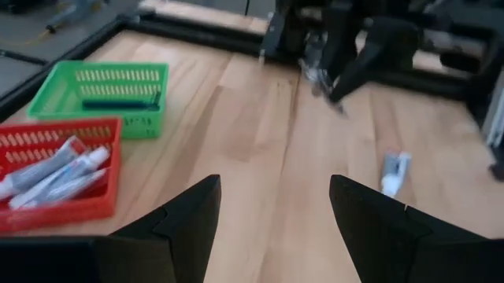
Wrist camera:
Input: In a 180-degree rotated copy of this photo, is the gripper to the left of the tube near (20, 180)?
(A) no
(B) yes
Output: (B)
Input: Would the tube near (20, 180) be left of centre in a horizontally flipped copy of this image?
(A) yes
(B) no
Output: (B)
